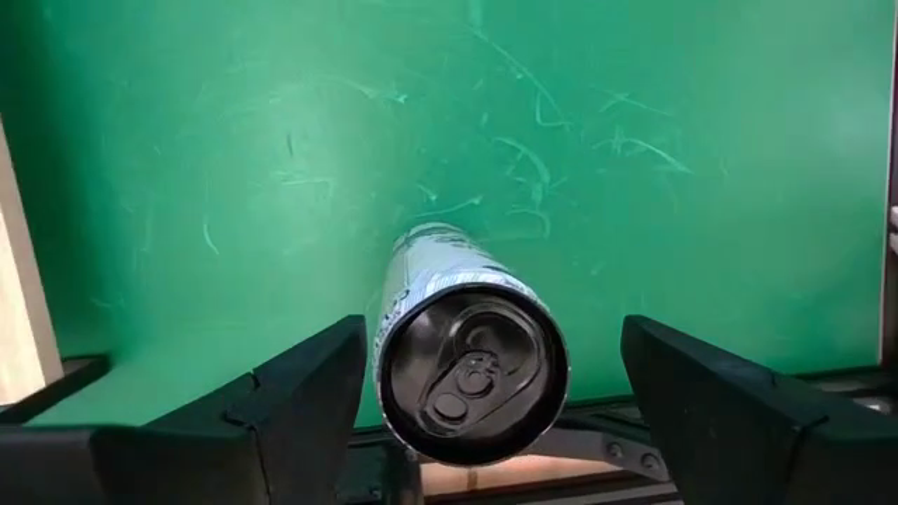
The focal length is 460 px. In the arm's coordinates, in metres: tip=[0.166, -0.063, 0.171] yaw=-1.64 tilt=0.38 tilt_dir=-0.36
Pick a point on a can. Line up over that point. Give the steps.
Can: pixel (472, 369)
Where the gripper would land: (474, 320)
Gap right in the picture ≈ -0.001 m
Gap up in the picture ≈ -0.016 m
Picture right, in the arm's axes = (cos(yaw), sin(yaw)) = (cos(-1.64), sin(-1.64)) = (-0.069, -0.998)
Picture up, in the arm's axes = (-sin(yaw), cos(yaw)) = (0.998, -0.069)
Move = gap right * picture right + gap up * picture up = -0.001 * (-0.069, -0.998) + (-0.016) * (0.998, -0.069) = (-0.016, 0.002) m
Goal = tip + move = (0.166, -0.063) + (-0.016, 0.002) = (0.150, -0.061) m
Distance to move = sqrt((-0.016)^2 + 0.002^2) = 0.016 m
Lined up to begin with (within 0.02 m)? 0.016 < 0.02, so yes
